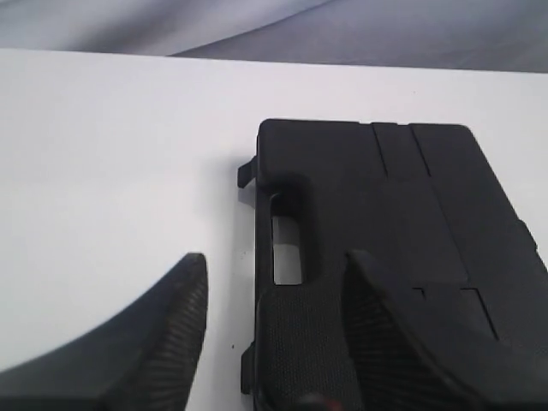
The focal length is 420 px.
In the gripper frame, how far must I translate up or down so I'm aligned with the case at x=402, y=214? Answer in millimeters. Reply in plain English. In gripper coordinates, the vertical correction needed to align with the case at x=402, y=214 is 69 mm down.
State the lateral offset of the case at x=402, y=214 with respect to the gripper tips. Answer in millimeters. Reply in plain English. The horizontal offset in the image from the tool tip to the case at x=402, y=214 is 103 mm to the right.
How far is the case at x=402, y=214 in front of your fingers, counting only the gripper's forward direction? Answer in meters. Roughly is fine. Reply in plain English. Projected onto the approach axis, the distance from the fingertips to the case at x=402, y=214 comes to 0.21 m.
